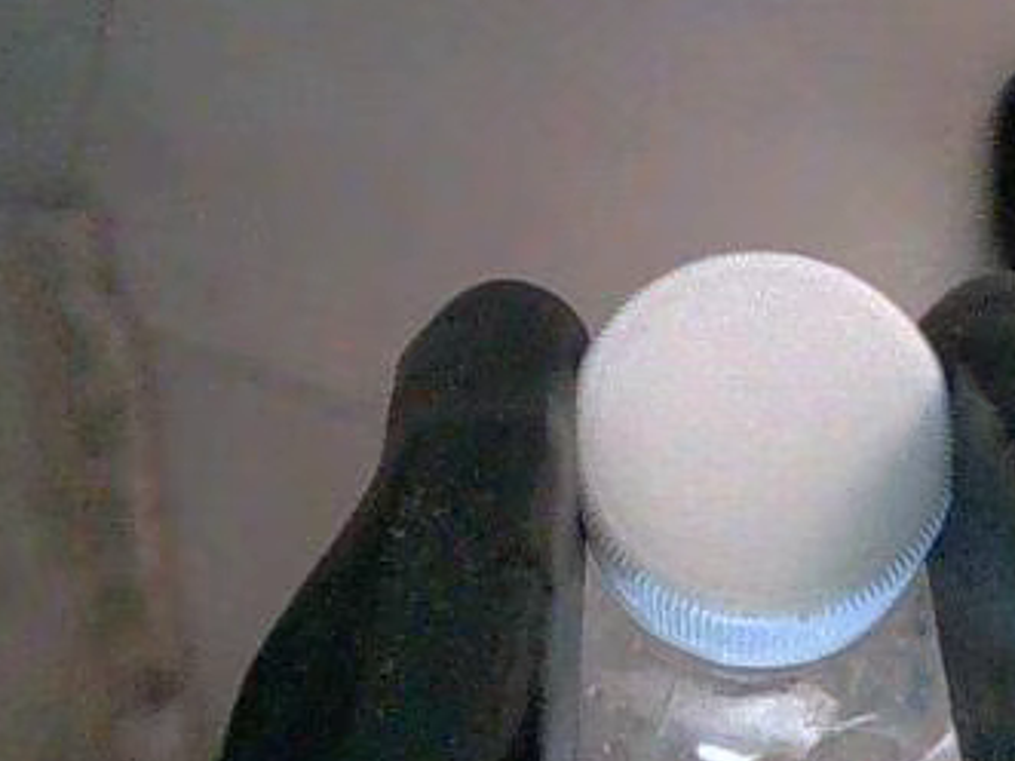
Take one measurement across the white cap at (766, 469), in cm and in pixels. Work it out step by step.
Physical size ≈ 2.9 cm
Edges: (750, 256), (781, 663)
Size in the image = √((781 − 750)² + (663 − 256)²) = 408 px
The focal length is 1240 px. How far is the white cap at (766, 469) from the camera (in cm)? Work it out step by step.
Distance from the camera = focal length × physical size ÷ size in the image = 1240 × 2.9 ÷ 408 = 8.8 cm
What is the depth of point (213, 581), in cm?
70.1
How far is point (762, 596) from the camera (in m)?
0.083
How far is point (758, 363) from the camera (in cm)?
8.8
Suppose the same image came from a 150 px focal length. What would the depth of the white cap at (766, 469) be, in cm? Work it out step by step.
Distance from the camera = focal length × physical size ÷ size in the image = 150 × 2.9 ÷ 408 = 1.1 cm
